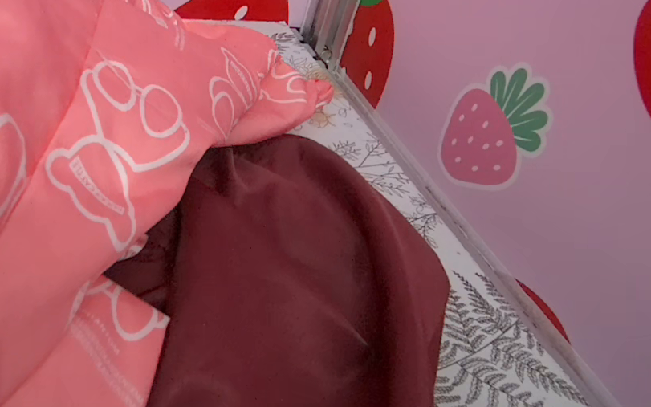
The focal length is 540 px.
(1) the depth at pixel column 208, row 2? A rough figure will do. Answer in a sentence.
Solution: I'd say 47 centimeters.
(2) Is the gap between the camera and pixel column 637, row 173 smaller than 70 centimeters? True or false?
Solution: true
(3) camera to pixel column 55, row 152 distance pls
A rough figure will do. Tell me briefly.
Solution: Roughly 13 centimeters from the viewpoint.
